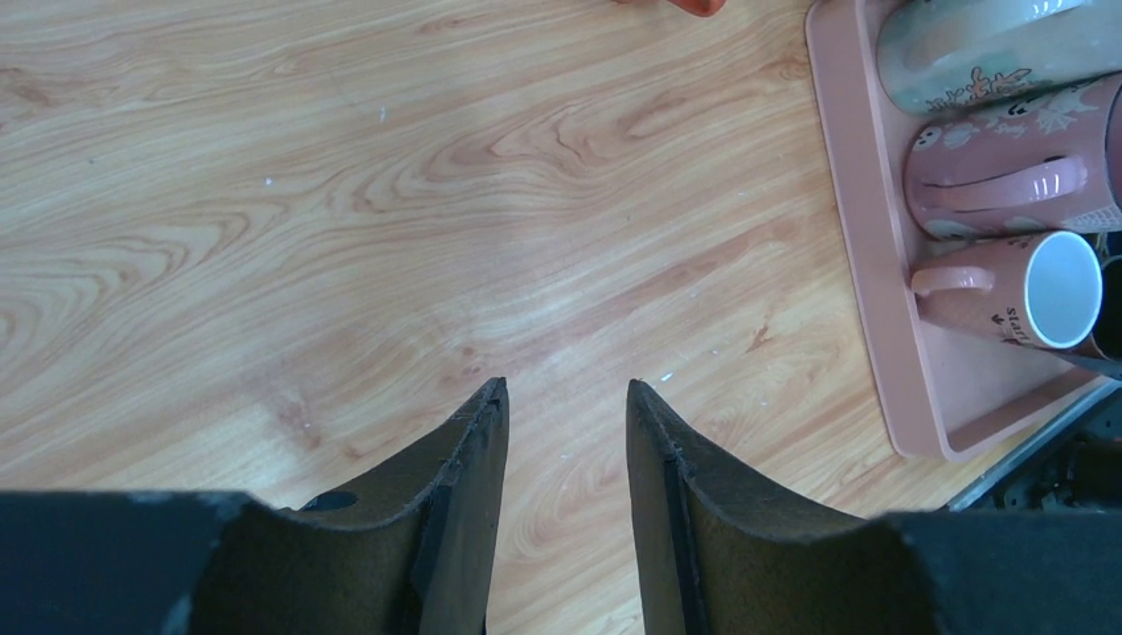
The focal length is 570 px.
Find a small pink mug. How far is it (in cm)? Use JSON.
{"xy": [1045, 175], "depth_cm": 29.0}
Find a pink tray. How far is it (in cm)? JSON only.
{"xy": [967, 386], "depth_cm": 43.8}
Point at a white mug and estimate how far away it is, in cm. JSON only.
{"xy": [967, 52], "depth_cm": 32.8}
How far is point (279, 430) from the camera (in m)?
0.279
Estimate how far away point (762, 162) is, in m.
0.377
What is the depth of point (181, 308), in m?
0.262
